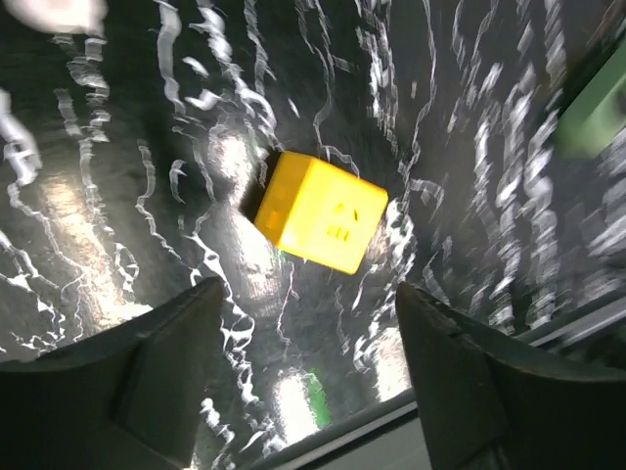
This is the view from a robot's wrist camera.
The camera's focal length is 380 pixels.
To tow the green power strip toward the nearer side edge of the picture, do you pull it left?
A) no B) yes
A)
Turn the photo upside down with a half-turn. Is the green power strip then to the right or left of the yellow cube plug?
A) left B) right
A)
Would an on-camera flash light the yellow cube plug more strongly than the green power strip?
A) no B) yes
B)
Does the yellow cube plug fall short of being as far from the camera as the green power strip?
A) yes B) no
A)
